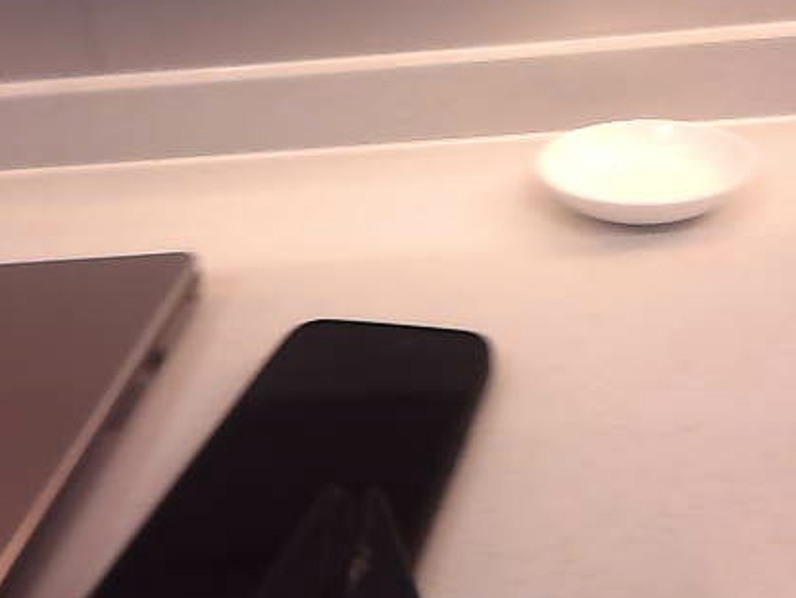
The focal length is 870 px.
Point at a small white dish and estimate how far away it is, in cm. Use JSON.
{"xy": [643, 168], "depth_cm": 44.4}
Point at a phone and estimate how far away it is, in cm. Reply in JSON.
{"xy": [291, 477], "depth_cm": 25.9}
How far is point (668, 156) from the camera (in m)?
0.447
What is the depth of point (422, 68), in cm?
50.8
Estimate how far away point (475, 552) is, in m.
0.241
